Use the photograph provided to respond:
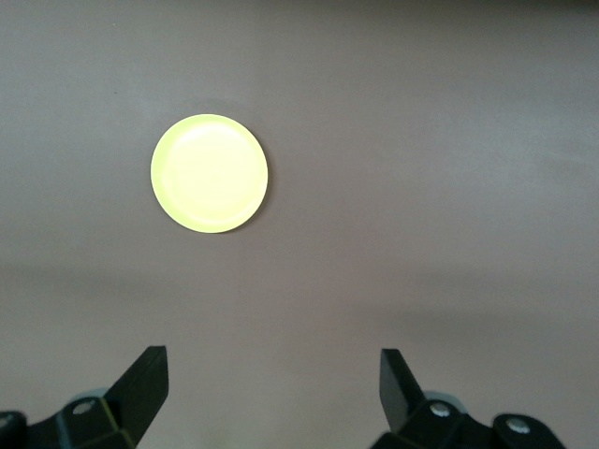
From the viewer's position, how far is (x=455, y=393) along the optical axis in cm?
60.8

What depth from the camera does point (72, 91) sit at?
0.572 m

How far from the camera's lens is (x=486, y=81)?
55.1cm

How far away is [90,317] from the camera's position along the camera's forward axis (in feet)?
2.031

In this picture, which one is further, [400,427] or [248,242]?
[248,242]

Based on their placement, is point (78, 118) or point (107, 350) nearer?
point (78, 118)

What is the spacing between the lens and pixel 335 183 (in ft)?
1.900

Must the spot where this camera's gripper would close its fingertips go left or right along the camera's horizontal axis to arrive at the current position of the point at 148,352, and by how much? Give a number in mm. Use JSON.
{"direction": "left", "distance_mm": 49}

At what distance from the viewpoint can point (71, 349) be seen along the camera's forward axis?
2.058ft

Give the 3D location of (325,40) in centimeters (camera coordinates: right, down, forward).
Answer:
(3.6, -28.4, 55.2)

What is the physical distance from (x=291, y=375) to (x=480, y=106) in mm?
533

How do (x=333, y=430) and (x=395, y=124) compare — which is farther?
(x=333, y=430)

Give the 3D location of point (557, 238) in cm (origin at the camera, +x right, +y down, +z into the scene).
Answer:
(40.8, 1.9, 57.3)

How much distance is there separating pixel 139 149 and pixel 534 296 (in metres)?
0.683

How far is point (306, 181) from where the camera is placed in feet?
1.903

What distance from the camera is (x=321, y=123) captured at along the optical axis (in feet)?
1.874

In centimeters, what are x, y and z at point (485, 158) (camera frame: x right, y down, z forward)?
(28.7, -10.6, 56.3)

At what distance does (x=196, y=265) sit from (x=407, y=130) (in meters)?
0.404

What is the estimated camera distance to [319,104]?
0.567 metres

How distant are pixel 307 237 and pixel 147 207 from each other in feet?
0.875

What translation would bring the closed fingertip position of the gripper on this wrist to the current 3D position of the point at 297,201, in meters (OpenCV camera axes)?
(0.003, -0.099, 0.418)

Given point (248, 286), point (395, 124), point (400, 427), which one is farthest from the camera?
point (248, 286)

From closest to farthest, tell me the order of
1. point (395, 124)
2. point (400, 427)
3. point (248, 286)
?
1. point (400, 427)
2. point (395, 124)
3. point (248, 286)

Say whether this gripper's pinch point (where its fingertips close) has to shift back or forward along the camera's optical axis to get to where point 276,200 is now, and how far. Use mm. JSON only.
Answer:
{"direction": "forward", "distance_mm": 420}

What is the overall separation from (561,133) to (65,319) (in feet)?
2.847

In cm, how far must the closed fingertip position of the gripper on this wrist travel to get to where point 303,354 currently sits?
47.3

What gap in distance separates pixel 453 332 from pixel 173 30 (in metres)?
0.658
